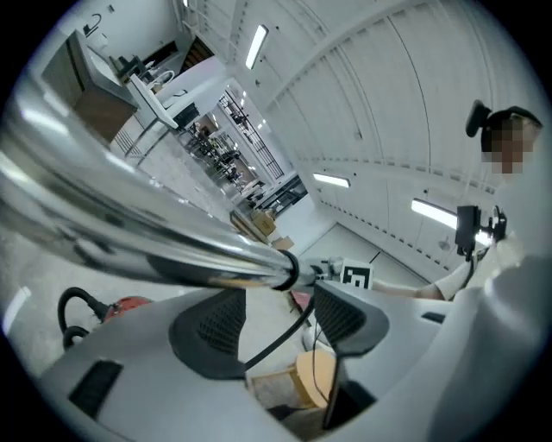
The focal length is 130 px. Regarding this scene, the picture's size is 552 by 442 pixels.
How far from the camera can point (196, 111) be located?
315.2 cm

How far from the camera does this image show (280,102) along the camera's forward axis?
8.013 ft

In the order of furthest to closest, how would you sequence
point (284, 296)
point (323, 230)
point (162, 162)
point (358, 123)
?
point (323, 230) > point (284, 296) > point (162, 162) > point (358, 123)

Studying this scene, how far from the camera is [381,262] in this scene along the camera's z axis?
256.2cm

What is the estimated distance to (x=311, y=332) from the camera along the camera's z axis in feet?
5.956

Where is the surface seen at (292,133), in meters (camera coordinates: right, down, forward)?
(0.377, -2.372, 3.126)

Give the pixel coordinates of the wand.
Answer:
[129,229]

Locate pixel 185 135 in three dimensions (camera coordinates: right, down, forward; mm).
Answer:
(-3519, -3237, 3747)

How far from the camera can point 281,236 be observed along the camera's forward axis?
5.044 m

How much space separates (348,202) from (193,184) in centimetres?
407.7

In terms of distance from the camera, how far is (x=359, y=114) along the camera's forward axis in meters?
1.390

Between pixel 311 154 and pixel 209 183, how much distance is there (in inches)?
118.52

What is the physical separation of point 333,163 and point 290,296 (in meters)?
3.383

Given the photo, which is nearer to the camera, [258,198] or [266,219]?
[266,219]

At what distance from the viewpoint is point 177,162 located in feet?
8.554

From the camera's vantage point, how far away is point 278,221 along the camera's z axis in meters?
5.903

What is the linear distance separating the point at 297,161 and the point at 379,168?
2.790 meters

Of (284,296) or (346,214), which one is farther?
(346,214)
